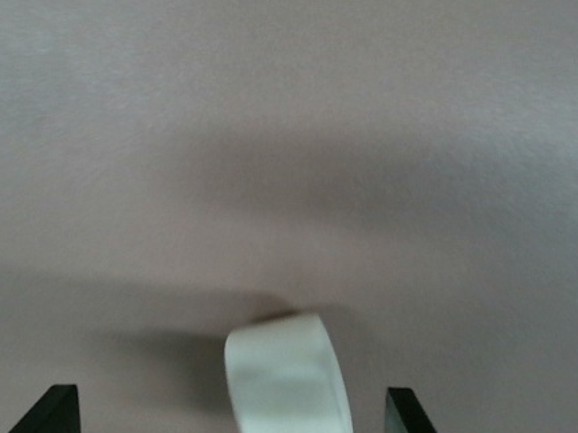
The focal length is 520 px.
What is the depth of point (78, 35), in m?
0.18
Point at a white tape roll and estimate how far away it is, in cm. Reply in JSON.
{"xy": [291, 410], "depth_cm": 17.1}
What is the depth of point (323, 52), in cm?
18.0
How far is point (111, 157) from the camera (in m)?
0.18
